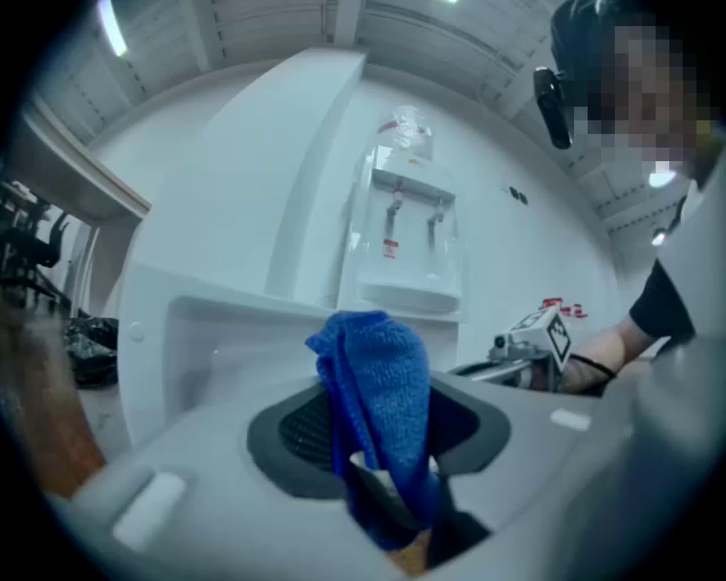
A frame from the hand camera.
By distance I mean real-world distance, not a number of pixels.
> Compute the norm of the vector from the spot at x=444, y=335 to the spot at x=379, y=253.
approx. 0.245 m
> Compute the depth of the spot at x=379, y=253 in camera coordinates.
approx. 0.367 m
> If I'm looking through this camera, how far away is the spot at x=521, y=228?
approx. 0.861 m
